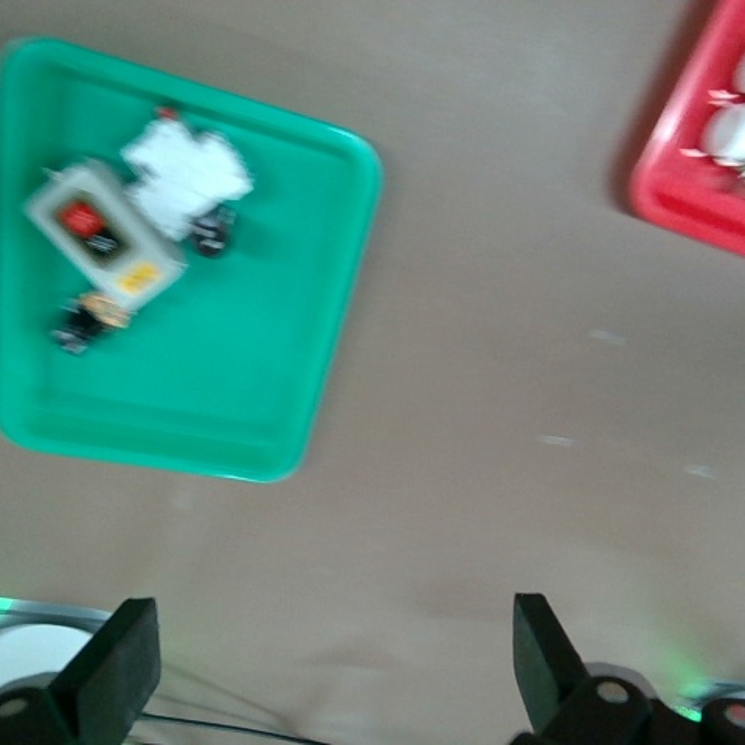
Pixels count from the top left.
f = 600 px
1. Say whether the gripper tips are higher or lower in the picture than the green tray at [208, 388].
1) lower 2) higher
1) lower
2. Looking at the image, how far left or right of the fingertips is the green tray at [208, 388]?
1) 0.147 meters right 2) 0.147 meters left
2) 0.147 meters left
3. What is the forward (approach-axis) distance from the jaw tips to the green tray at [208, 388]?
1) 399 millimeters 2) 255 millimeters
1) 399 millimeters
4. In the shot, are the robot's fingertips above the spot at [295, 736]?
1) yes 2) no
1) yes
